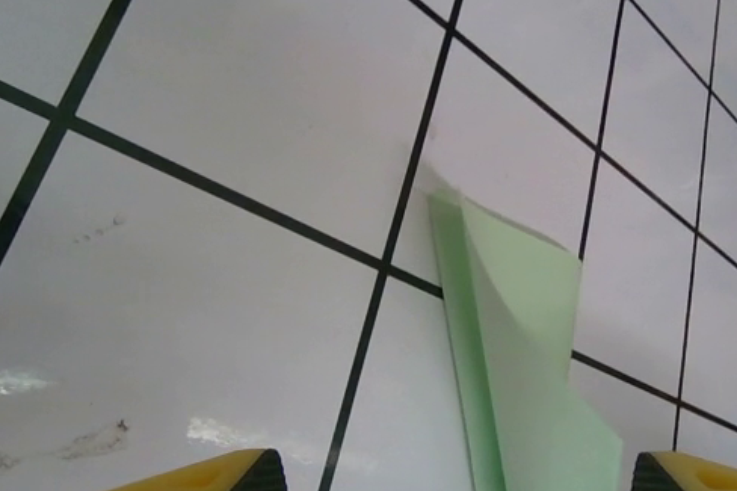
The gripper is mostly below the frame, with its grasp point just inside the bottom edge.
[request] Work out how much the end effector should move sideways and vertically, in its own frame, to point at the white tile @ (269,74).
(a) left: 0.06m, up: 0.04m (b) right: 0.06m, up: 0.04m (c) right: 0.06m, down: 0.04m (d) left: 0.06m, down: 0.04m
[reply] a
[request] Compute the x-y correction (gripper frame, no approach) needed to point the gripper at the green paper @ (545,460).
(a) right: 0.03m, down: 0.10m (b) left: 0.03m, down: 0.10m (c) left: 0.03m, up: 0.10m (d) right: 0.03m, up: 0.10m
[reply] a
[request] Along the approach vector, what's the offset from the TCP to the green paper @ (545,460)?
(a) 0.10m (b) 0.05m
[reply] a
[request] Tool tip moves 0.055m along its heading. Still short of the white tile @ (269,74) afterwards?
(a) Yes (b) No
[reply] a
